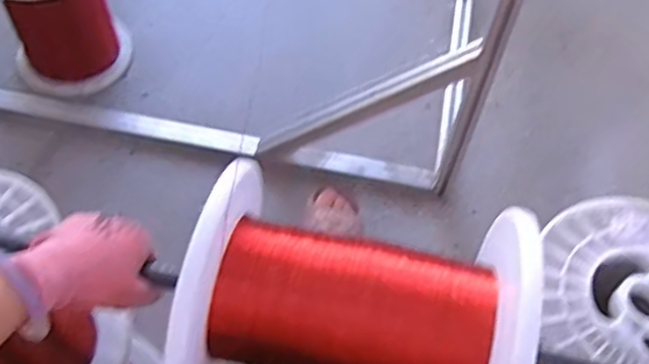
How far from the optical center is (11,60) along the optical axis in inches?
47.01

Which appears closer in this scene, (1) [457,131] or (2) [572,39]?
(1) [457,131]

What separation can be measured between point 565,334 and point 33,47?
3.299 feet

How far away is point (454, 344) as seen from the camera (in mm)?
451

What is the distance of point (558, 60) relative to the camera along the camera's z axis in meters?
1.294

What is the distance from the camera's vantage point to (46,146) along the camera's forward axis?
1.140m

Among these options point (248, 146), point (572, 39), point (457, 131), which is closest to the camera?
point (457, 131)

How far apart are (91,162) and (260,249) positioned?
2.486 feet

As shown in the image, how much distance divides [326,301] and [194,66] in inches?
36.91

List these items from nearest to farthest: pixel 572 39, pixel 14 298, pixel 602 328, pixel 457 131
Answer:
pixel 14 298
pixel 602 328
pixel 457 131
pixel 572 39

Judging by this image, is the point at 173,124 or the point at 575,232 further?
the point at 173,124

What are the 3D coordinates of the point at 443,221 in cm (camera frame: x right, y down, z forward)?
(20.4, 6.7, 109.1)

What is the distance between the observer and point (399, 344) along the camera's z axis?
456 millimetres

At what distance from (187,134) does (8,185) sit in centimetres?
54.6

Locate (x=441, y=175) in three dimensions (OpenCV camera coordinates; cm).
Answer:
(19.4, -1.0, 106.5)

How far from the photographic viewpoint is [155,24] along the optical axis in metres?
1.329

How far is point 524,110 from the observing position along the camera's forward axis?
123.5 centimetres

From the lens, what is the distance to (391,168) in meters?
1.087

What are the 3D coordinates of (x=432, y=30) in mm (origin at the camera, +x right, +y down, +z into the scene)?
(228, -321, 1358)

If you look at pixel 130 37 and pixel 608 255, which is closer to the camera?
pixel 608 255

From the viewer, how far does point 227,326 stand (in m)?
0.465

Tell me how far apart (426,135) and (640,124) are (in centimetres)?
42.4

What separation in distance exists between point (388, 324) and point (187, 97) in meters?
0.892
